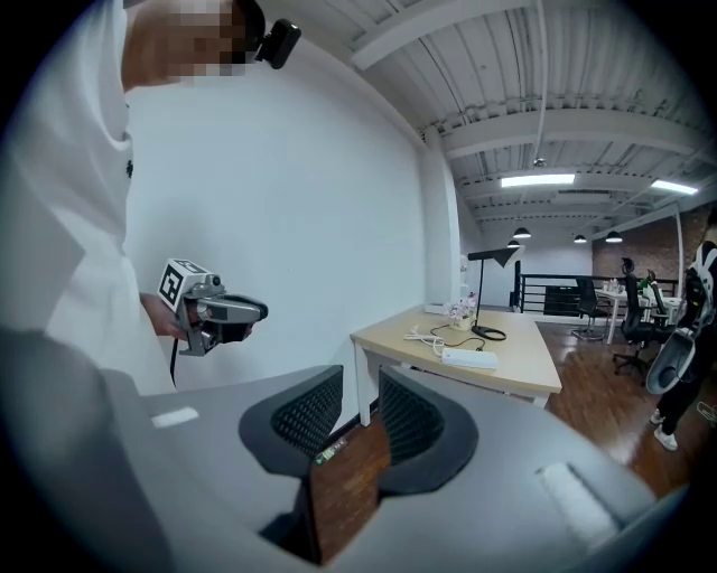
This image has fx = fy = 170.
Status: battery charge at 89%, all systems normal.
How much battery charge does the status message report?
The battery charge is reported as 89%.
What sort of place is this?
An open office or workspace
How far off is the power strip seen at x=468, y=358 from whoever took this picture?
56.7 cm
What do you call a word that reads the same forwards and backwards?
It is called a palindrome.
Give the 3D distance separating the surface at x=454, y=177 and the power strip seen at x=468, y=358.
384.2 cm
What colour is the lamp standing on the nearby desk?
The lamp is black.
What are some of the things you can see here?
Desk, lamp, flowers, cables, office chairs, people, handheld gripper
